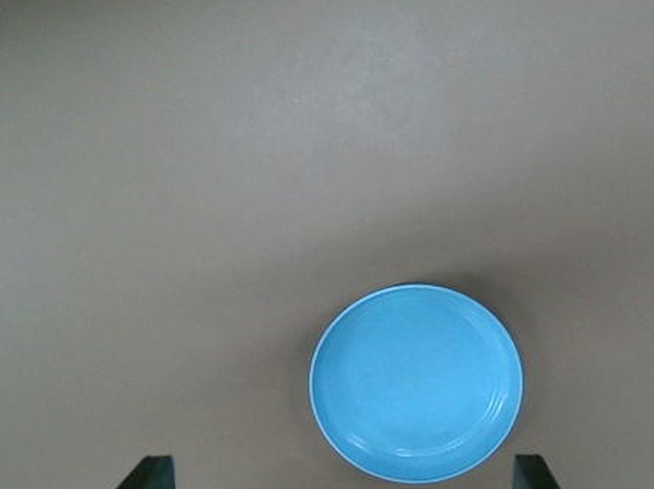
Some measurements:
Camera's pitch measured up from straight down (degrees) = 11
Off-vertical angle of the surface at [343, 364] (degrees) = 79
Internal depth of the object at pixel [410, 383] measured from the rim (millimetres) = 17
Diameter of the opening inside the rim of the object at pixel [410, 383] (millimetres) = 179
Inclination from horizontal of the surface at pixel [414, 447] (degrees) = 16
